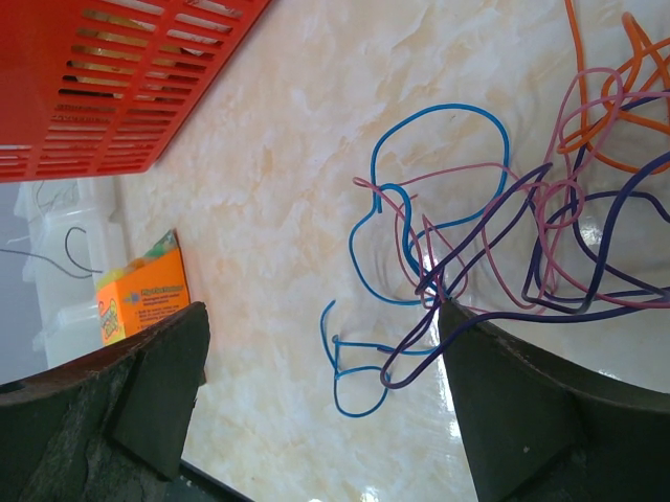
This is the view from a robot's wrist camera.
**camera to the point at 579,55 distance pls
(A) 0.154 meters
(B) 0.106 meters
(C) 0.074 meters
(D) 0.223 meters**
(A)

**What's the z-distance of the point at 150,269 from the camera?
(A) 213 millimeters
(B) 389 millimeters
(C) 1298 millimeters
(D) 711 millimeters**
(B)

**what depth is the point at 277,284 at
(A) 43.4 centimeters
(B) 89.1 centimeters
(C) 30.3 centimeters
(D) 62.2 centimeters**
(C)

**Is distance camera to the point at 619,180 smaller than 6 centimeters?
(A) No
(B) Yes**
(A)

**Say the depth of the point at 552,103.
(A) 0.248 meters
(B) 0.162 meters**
(B)

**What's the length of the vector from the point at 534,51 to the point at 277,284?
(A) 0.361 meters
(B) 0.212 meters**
(B)

